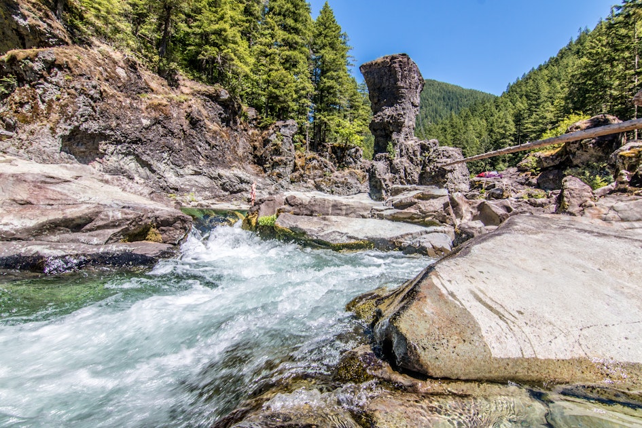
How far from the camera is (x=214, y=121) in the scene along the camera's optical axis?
24.1m

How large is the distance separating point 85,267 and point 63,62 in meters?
16.8

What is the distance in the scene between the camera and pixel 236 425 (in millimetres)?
1661

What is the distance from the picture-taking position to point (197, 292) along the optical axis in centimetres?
539

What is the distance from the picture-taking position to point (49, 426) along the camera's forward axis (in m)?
2.26

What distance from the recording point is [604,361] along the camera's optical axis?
216cm

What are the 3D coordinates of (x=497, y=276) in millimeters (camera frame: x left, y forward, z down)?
(-1943, 2916, 684)

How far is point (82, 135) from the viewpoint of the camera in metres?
16.4

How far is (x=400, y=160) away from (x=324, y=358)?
21713 millimetres

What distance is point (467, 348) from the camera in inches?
85.9

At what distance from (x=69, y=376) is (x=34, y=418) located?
0.60 m

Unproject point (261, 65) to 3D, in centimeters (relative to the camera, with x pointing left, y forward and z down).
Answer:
(631, 2795, -1566)

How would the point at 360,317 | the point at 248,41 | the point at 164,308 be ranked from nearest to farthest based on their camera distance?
the point at 360,317 < the point at 164,308 < the point at 248,41

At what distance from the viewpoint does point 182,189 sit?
2098 cm

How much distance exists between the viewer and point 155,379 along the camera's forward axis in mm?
2846

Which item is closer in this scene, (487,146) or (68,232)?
(68,232)

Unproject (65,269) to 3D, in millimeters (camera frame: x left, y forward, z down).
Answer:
(5459, 5664, 1183)

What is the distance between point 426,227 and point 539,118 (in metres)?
52.3

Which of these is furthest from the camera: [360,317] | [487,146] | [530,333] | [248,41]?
[487,146]

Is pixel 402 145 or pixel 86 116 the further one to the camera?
pixel 402 145

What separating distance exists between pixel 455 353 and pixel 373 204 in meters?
11.2

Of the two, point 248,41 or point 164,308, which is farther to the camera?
point 248,41

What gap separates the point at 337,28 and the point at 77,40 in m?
25.5
